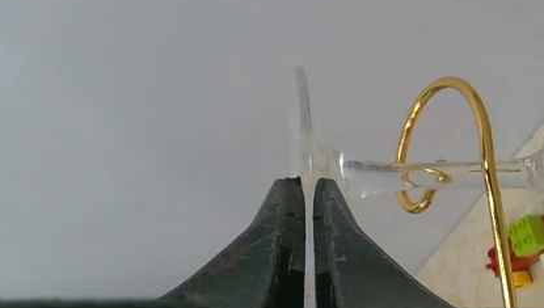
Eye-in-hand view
Work out how far the spot at pixel [11, 9] is from the camera's viewpoint. Report lengths in millimetres.
Roughly 425 millimetres.
Work out how far the spot at pixel [190, 181] is from the camera's viewpoint. Report lengths in millimetres.
Roughly 607 millimetres.
Work out how far the spot at pixel [135, 142] is from the camera's viewpoint. Report lengths in millimetres.
Roughly 552 millimetres.
Work out how far the spot at pixel [270, 281] is from the camera's viewpoint. Report lengths in millimetres.
Roughly 84 millimetres.
